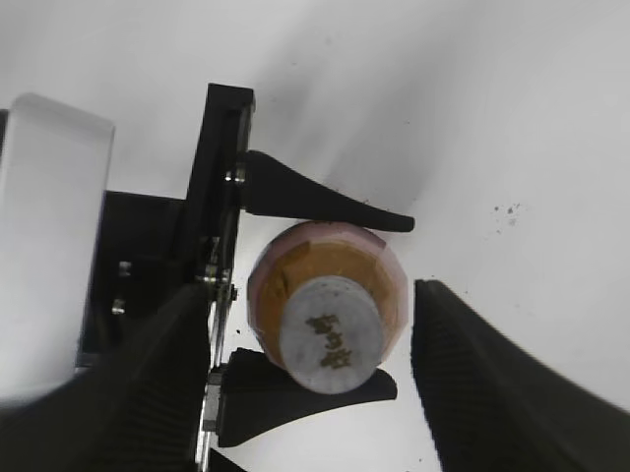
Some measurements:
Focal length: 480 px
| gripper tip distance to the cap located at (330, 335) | 0.9 centimetres. |
